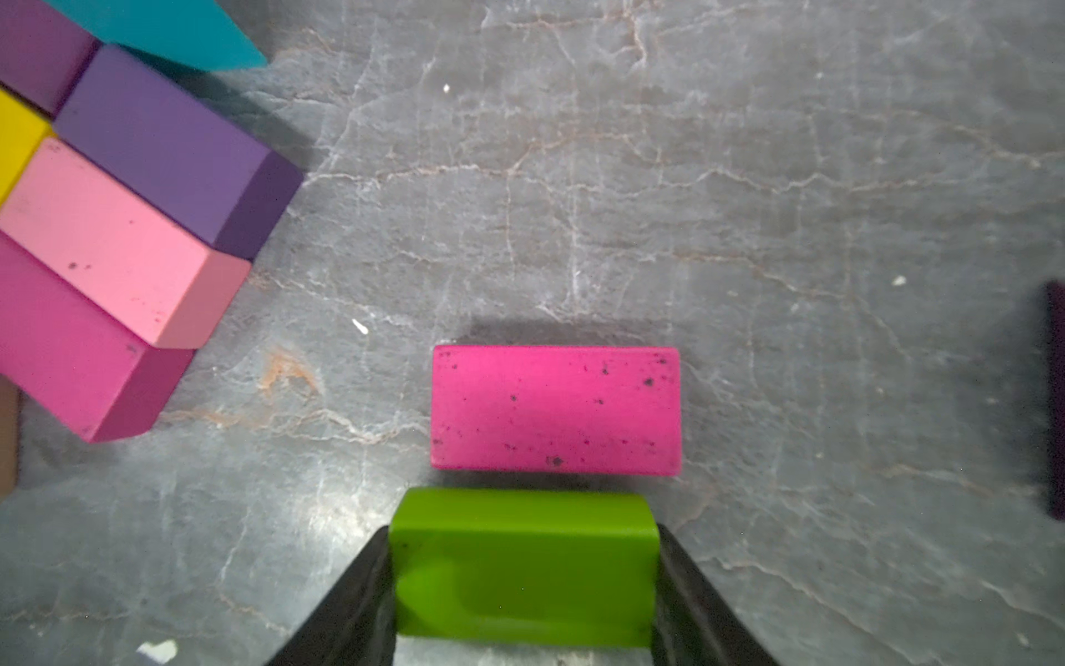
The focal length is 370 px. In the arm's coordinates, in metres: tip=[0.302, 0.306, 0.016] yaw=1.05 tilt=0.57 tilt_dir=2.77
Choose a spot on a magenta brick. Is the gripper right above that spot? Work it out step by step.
Magenta brick: pixel (556, 411)
Where the gripper would land: (523, 544)
Error right in the picture ≈ 0.009 m
Error up in the picture ≈ 0.032 m
Picture right, in the arm's axes = (cos(yaw), sin(yaw)) = (cos(1.05), sin(1.05)) = (0.498, 0.867)
Picture up, in the arm's axes = (-sin(yaw), cos(yaw)) = (-0.867, 0.498)
Move = error right × picture right + error up × picture up = 0.009 × (0.498, 0.867) + 0.032 × (-0.867, 0.498) = (-0.023, 0.024) m
Goal = tip + move = (0.302, 0.306) + (-0.023, 0.024) = (0.279, 0.330) m
Length of the move = √((-0.023)² + 0.024²) = 0.033 m
Lined up (within 0.02 m)? 0.033 ≥ 0.02, so no
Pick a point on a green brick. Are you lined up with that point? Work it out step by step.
Green brick: pixel (522, 565)
Where the gripper would land: (523, 544)
Error right in the picture ≈ 0.001 m
Error up in the picture ≈ 0.000 m
Picture right, in the arm's axes = (cos(yaw), sin(yaw)) = (cos(1.05), sin(1.05)) = (0.498, 0.867)
Picture up, in the arm's axes = (-sin(yaw), cos(yaw)) = (-0.867, 0.498)
Move = error right × picture right + error up × picture up = 0.001 × (0.498, 0.867) + 0.000 × (-0.867, 0.498) = (0.000, 0.001) m
Goal = tip + move = (0.302, 0.306) + (0.000, 0.001) = (0.302, 0.307) m
Length of the move = √(0.000² + 0.001²) = 0.001 m
Lined up (within 0.02 m)? 0.001 < 0.02, so yes
